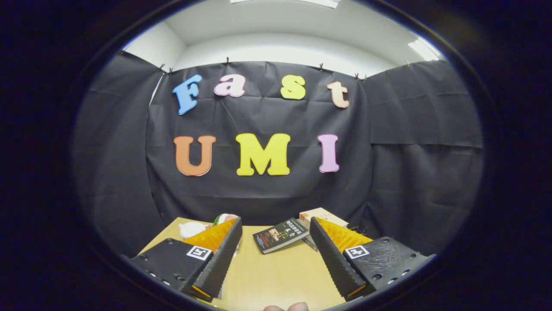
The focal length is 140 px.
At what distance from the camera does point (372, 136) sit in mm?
1001

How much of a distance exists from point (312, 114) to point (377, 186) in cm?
86.2

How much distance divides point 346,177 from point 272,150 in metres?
0.617

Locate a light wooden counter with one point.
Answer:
[276,276]

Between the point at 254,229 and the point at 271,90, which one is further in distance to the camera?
the point at 271,90

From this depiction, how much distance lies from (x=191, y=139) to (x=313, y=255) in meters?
1.078

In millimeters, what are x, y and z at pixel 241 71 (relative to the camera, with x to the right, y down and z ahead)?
(-309, -792, 869)

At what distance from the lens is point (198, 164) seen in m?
0.829

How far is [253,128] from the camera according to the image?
0.882 metres

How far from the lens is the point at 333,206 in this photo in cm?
97.4

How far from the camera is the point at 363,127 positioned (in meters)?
1.014

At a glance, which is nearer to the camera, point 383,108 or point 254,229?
point 254,229

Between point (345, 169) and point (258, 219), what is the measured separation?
778mm

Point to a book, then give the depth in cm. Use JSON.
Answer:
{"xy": [280, 236], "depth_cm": 58.2}

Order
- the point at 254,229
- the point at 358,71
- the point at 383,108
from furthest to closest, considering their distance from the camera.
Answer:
the point at 358,71 > the point at 383,108 > the point at 254,229

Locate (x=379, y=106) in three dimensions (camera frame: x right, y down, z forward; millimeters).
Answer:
(855, -506, 878)

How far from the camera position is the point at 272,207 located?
0.894 meters

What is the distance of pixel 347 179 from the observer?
39.07 inches

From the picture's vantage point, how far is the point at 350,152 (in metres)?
1.001
